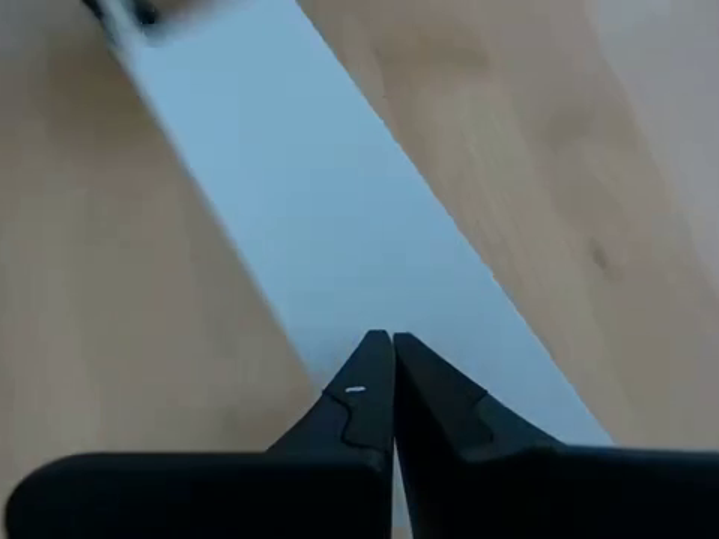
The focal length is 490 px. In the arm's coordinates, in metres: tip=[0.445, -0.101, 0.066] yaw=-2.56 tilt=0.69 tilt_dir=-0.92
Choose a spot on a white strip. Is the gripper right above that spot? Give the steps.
White strip: at (312, 174)
Going straight down, the gripper lands at: (379, 384)
Error right in the image ≈ -0.020 m
Error up in the image ≈ 0.054 m
Image right, in the arm's axes = (cos(yaw), sin(yaw)) = (cos(-2.56), sin(-2.56)) = (-0.836, -0.549)
Image up, in the arm's axes = (-sin(yaw), cos(yaw)) = (0.549, -0.836)
Move = error right · image right + error up · image up = -0.020 · (-0.836, -0.549) + 0.054 · (0.549, -0.836) = (0.046, -0.034) m
New position = tip + move = (0.445, -0.101) + (0.046, -0.034) = (0.491, -0.135) m
Length of the move = √(0.046² + (-0.034)²) = 0.057 m
Lined up (within 0.02 m)? 0.057 ≥ 0.02, so no
